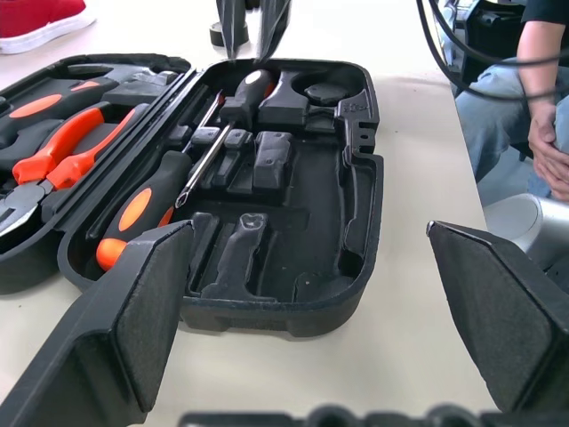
The spot at pixel (x=303, y=399) or the spot at pixel (x=364, y=245), which one's closer?
the spot at pixel (x=303, y=399)
Where along the depth axis is the spot at pixel (x=368, y=204), counting from the camera? [m] A rough figure will do.
approx. 0.17 metres
How far from the camera would you say the spot at pixel (x=280, y=214) is? [m] A rough figure will do.
approx. 0.19 metres
What's the camera depth reading for the spot at pixel (x=302, y=236)? [m] A rough figure will do.
approx. 0.18 metres
